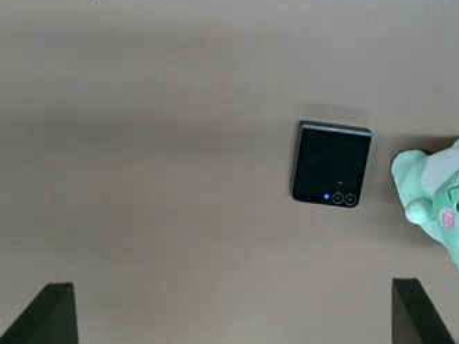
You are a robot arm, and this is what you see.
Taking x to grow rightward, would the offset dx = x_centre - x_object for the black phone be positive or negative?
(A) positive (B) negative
B
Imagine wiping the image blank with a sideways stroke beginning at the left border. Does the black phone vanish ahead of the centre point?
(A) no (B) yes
A
